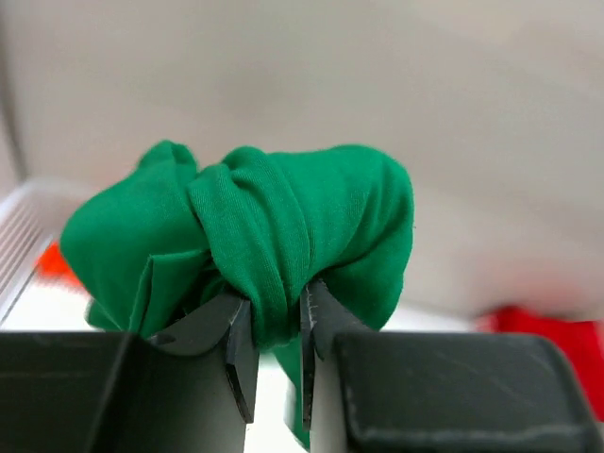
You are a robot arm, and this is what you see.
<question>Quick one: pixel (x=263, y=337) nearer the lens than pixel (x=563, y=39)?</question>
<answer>Yes</answer>
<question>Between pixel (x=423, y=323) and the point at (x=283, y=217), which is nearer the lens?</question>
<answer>The point at (x=283, y=217)</answer>
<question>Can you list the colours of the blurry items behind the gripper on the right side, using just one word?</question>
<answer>Red</answer>
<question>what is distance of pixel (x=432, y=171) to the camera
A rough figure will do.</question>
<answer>60 centimetres</answer>
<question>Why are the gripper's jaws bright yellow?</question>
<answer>The gripper's jaws aren't yellow; they are black or dark grey.</answer>
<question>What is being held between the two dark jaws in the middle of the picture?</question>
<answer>a piece of fabric</answer>
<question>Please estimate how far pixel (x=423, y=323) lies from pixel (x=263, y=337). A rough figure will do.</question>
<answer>83 centimetres</answer>
